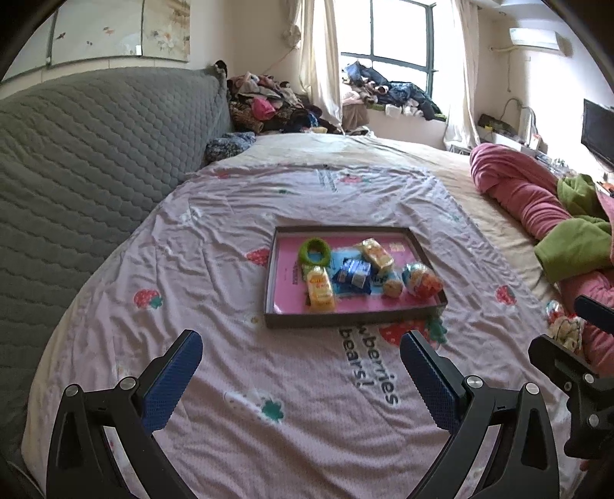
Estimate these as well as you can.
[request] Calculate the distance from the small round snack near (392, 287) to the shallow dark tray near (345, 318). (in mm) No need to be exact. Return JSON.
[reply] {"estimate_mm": 102}
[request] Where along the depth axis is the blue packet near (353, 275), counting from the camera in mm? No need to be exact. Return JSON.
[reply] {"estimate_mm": 398}
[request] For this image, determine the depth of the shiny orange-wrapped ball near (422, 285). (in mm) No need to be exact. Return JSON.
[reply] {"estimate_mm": 359}
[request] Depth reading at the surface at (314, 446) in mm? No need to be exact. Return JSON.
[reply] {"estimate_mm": 212}
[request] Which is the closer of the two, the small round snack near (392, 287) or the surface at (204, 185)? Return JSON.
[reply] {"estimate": "small round snack near (392, 287)"}
